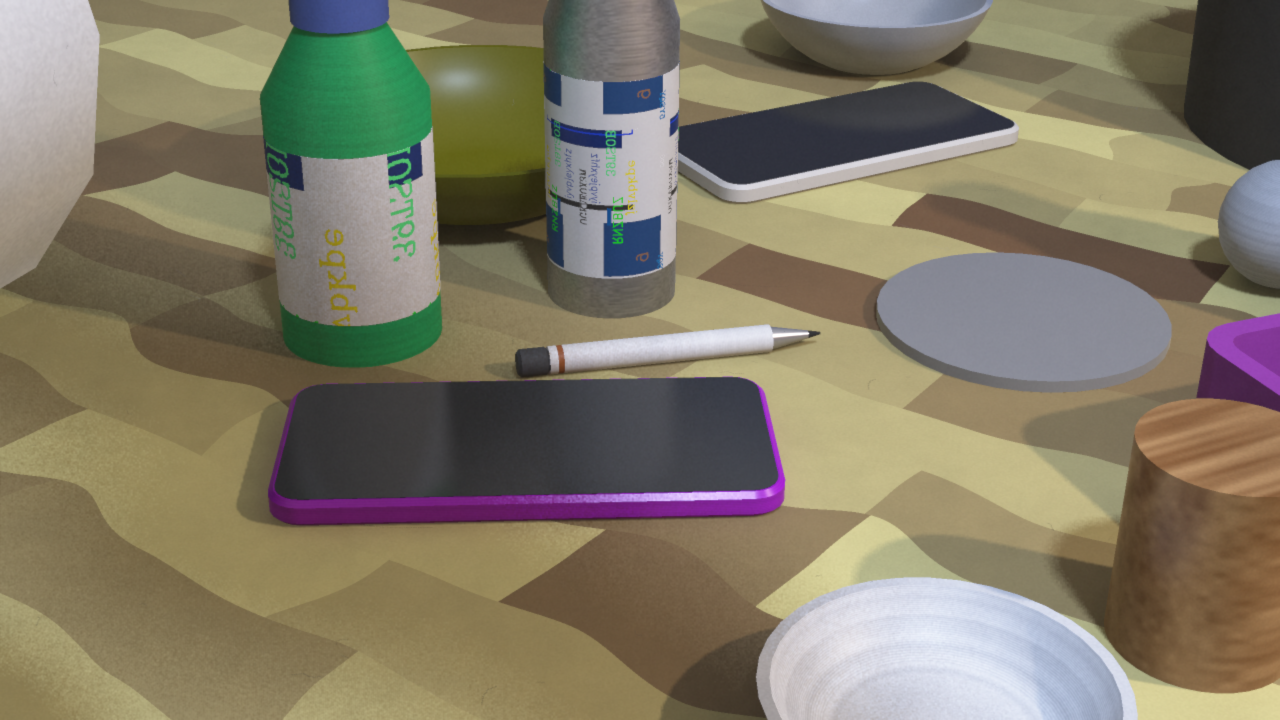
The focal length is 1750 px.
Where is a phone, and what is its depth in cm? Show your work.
Pixel: (526, 451)
Edges: (277, 455), (776, 444)
Apparent size = sqrt((776 - 277)^2 + (455 - 444)^2) = 499 px
Actual size ≈ 14.2 cm
Depth = focal length * actual size / apparent size = 1750 * 14.2 / 499 = 49.8 cm
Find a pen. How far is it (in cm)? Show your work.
Pixel: (655, 349)
Edges: (515, 363), (819, 332)
Apparent size = sqrt((819 - 515)^2 + (363 - 332)^2) = 306 px
Actual size ≈ 10.1 cm
Depth = focal length * actual size / apparent size = 1750 * 10.1 / 306 = 57.8 cm
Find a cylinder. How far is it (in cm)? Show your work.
Pixel: (1200, 548)
Edges: (1192, 399), (1192, 689)
Apparent size = 689 - 399 = 290 px
Actual size ≈ 7.0 cm
Depth = focal length * actual size / apparent size = 1750 * 7.0 / 290 = 42.2 cm
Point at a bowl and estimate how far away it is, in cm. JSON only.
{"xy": [876, 42], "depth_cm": 78.7}
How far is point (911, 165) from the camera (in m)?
0.715
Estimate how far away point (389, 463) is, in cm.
49.2
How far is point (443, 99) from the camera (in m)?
0.736
